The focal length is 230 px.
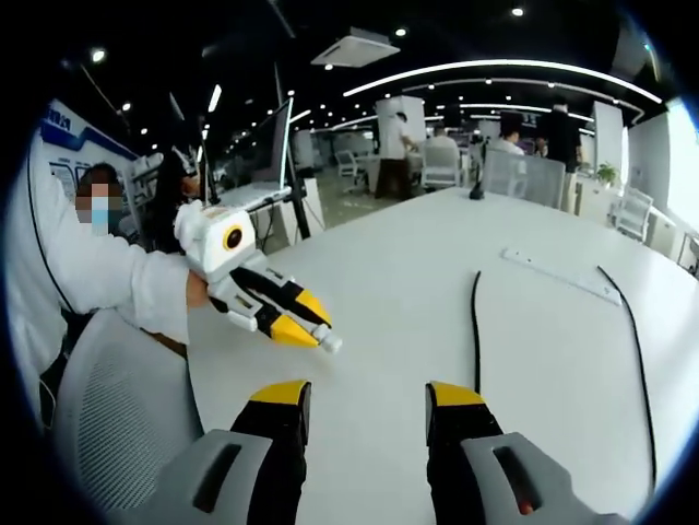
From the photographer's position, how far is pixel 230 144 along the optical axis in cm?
393.4

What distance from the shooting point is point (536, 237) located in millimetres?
473

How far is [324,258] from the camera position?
1.655ft

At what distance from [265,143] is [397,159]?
119.21 inches

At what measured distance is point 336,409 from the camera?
20.7 centimetres

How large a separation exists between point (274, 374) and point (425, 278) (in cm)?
28.4

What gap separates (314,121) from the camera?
4.530 metres

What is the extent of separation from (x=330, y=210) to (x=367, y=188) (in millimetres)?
1091

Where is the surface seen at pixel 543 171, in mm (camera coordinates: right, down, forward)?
(841, -464, 733)

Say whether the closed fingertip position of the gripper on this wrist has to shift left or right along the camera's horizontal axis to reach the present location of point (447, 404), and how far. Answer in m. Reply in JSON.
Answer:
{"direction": "right", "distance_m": 0.034}

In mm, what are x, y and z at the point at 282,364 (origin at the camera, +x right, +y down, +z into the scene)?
(-97, 116, 265)

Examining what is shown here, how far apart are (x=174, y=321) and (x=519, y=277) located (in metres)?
0.538

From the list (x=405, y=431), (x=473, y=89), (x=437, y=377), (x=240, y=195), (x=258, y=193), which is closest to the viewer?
(x=405, y=431)

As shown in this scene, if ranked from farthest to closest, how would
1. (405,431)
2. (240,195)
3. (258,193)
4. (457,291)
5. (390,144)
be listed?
1. (390,144)
2. (240,195)
3. (258,193)
4. (457,291)
5. (405,431)

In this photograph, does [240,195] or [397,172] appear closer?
[240,195]

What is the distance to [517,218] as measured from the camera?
600mm

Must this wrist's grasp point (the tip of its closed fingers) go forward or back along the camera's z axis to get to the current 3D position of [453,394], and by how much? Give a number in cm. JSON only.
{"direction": "back", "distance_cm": 3.6}

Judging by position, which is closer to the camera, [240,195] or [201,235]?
[201,235]

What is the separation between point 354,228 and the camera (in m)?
0.646

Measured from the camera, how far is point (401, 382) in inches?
8.94

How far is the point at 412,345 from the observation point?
271mm

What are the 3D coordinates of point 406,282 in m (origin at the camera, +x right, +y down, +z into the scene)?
(0.081, 0.017, 0.386)

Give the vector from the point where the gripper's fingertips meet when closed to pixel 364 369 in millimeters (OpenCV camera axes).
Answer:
(2, 48, 124)

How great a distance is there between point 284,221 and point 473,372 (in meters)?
1.952

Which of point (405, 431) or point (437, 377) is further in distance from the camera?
point (437, 377)

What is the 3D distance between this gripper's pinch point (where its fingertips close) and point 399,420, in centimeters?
10.7

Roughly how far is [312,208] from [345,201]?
201.0 cm
